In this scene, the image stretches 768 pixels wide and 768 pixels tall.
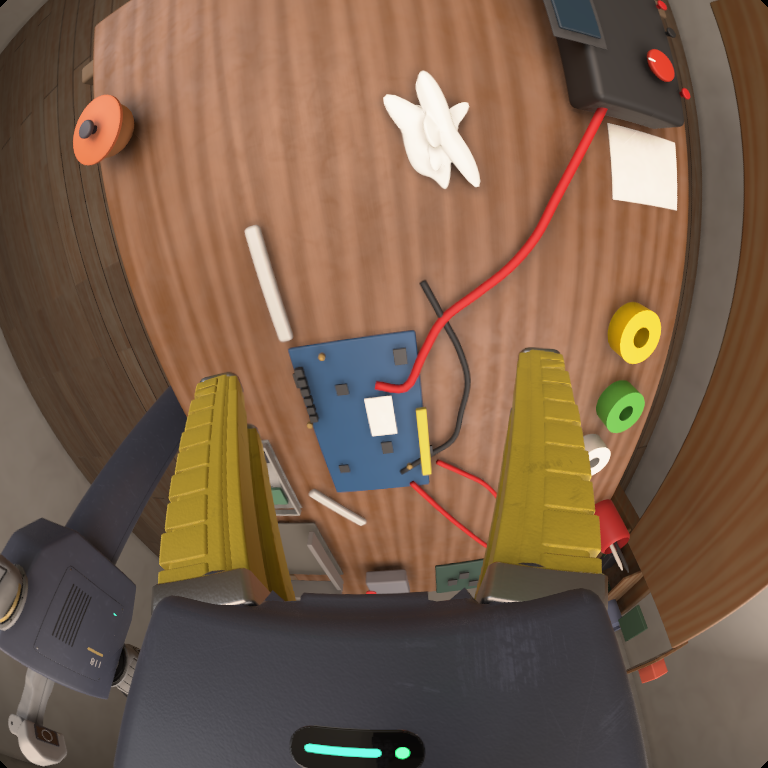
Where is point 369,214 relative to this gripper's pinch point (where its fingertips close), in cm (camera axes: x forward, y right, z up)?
(28.4, -1.9, 25.5)

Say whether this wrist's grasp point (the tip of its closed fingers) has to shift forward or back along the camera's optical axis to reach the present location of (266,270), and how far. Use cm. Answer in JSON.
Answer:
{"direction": "forward", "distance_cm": 30.8}

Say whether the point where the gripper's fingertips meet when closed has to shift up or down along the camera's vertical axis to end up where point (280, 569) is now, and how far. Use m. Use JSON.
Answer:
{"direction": "down", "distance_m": 0.051}

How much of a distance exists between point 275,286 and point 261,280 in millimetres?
25

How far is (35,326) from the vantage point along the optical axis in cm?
121.0

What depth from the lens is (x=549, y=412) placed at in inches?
3.57

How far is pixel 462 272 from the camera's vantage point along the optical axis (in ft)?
1.56

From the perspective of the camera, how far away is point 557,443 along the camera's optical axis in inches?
3.13

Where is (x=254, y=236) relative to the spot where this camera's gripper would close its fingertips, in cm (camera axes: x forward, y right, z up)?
(27.8, -19.2, 22.8)

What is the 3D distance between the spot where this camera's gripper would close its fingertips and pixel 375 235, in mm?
377

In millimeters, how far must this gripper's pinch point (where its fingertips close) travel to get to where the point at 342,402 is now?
457

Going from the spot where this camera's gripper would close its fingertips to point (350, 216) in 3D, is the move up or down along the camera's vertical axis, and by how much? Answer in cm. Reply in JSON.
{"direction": "up", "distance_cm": 25.3}

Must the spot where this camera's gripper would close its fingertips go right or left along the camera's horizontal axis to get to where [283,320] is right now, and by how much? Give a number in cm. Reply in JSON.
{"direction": "left", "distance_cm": 16.0}

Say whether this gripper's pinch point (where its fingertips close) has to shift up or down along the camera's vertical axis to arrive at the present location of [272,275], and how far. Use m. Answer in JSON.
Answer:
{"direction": "up", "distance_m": 0.175}

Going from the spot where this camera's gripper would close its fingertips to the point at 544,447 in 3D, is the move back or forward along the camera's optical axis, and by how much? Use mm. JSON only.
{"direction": "back", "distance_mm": 67}

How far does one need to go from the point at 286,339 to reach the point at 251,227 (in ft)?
0.63

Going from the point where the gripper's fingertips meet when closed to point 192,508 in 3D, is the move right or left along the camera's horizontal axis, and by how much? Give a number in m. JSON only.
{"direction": "left", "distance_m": 0.047}

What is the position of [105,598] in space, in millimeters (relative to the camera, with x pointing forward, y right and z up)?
(371, -555, -428)

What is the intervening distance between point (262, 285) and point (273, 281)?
0.02 meters

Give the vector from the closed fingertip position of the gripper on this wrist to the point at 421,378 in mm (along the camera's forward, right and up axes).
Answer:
(432, 70, 17)
